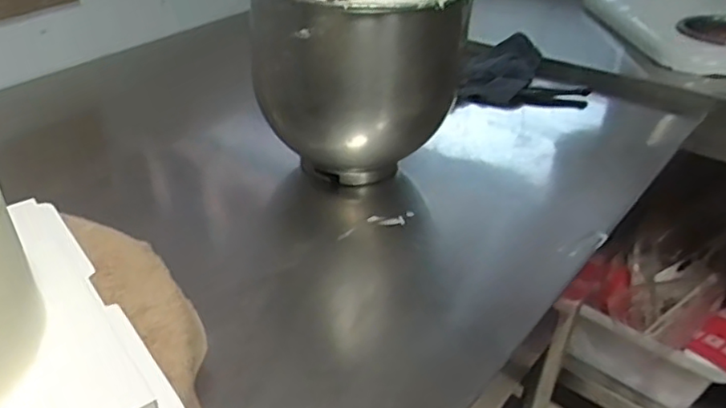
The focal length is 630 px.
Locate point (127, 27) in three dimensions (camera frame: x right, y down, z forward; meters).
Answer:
(-0.397, -0.297, 0.998)

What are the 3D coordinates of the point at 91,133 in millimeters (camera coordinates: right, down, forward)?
(-471, -122, 1023)

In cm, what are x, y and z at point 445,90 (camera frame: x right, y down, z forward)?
(8.2, -11.8, 66.6)

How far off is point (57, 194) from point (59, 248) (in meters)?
0.69

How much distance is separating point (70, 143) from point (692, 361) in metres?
1.11

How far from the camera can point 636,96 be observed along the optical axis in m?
0.96

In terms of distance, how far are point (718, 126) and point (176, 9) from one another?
0.83m

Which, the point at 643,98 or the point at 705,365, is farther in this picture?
the point at 705,365

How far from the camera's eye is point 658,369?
120.2 centimetres

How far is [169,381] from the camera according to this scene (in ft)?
1.04

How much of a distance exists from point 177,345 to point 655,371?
1076 millimetres

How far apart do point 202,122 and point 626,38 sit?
0.71m

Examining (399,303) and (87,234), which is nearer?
(87,234)

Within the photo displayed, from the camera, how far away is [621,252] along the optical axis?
1313 millimetres

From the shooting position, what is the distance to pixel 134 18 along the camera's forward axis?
1.00 metres

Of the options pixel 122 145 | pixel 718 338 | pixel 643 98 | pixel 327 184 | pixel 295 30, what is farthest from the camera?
pixel 718 338

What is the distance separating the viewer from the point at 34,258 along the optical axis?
1.224 feet

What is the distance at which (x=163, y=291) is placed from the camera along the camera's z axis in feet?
1.24

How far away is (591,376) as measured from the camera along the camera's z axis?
1321 mm

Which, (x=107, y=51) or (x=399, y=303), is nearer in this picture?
(x=399, y=303)

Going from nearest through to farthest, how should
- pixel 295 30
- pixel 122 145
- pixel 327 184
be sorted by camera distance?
pixel 295 30, pixel 327 184, pixel 122 145

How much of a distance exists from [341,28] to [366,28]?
27mm

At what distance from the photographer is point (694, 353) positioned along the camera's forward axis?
115.9 cm
